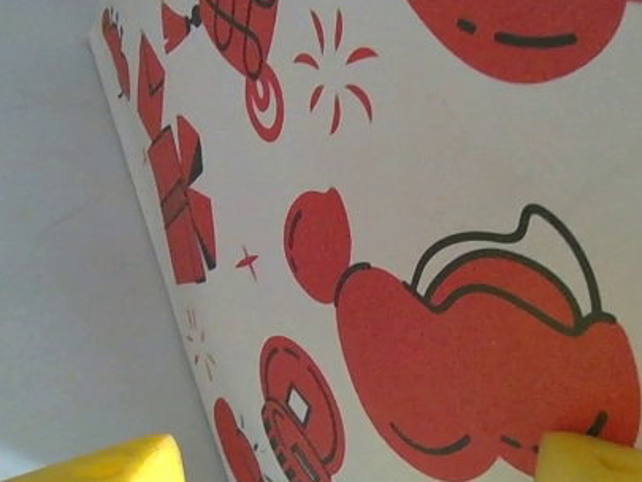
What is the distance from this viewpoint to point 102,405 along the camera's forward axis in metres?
0.20

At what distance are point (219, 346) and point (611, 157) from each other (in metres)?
0.14

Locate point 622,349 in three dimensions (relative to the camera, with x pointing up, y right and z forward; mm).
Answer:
(-15, 40, 81)

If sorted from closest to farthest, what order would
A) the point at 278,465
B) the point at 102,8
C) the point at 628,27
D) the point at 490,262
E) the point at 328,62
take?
the point at 628,27 < the point at 490,262 < the point at 328,62 < the point at 278,465 < the point at 102,8

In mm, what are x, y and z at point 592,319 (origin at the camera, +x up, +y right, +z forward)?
(-11, 37, 84)

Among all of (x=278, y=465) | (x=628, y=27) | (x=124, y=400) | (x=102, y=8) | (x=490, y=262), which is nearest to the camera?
(x=628, y=27)

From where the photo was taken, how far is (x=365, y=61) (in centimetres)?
11.0

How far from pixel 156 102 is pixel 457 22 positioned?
13.0 cm

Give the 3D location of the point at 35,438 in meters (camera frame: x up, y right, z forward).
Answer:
(-0.058, -0.084, 0.187)

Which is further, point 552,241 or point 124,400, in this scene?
point 124,400

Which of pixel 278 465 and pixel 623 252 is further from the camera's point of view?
pixel 278 465

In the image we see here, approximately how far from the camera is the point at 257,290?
161 millimetres

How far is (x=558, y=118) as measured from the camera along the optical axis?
8.1cm

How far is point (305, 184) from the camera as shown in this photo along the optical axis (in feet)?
0.44

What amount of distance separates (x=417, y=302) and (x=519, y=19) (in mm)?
51

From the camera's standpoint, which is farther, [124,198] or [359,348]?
[124,198]

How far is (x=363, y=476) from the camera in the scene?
0.455ft

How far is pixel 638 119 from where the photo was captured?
0.07 meters

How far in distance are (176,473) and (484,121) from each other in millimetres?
69

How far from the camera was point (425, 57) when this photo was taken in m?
0.10

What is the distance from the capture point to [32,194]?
0.22 meters

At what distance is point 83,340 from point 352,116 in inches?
5.23

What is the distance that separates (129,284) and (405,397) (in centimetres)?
12.9
